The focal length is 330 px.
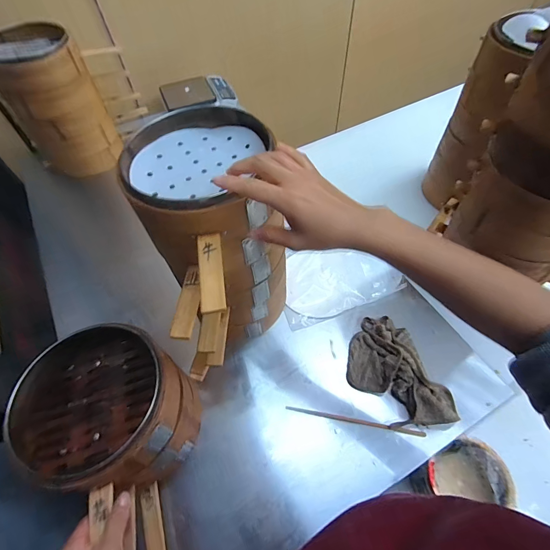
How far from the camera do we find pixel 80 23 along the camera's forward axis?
0.86 m

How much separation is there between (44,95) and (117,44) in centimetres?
32.5

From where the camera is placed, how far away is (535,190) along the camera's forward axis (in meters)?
0.45

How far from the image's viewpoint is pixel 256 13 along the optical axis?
3.583 feet

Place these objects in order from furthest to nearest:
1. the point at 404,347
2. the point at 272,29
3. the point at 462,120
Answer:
the point at 272,29, the point at 462,120, the point at 404,347

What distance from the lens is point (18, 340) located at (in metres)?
0.70

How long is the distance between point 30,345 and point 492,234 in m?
0.93

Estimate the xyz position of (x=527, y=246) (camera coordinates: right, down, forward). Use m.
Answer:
(0.398, -0.045, 0.517)

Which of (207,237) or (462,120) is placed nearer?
(207,237)

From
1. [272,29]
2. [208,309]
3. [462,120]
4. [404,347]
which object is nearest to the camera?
[208,309]

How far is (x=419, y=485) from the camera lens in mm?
1136

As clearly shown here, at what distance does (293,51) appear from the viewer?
4.053 feet

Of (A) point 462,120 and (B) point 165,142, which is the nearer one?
(B) point 165,142

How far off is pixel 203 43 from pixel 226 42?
8.7 centimetres

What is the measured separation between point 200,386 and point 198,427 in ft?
0.22

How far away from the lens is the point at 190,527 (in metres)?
0.49

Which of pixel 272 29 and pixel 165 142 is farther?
pixel 272 29

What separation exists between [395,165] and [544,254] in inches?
21.62

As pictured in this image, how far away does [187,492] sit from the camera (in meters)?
0.52

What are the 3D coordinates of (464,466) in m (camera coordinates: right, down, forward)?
(0.603, 0.608, 1.043)

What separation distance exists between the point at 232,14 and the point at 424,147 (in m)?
0.75

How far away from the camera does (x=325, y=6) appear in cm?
117.5

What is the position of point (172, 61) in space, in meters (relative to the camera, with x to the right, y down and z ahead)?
(-0.315, -0.655, 1.007)
